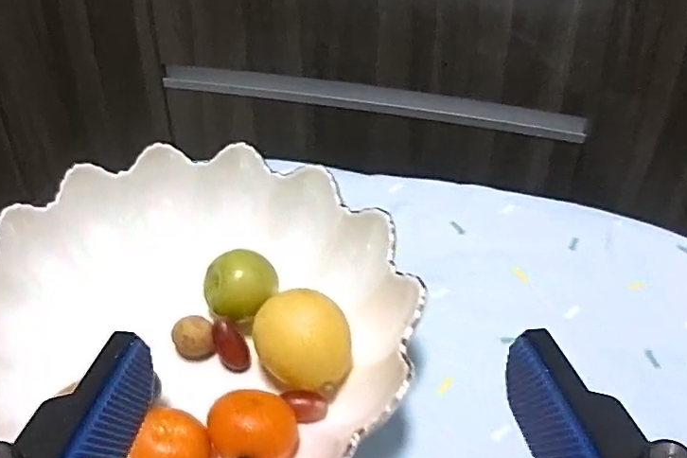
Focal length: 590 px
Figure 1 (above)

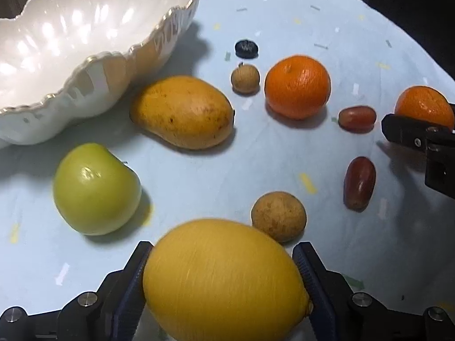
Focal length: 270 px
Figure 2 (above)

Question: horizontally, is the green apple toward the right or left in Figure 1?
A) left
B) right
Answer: A) left

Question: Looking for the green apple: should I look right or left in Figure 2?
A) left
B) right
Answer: A) left

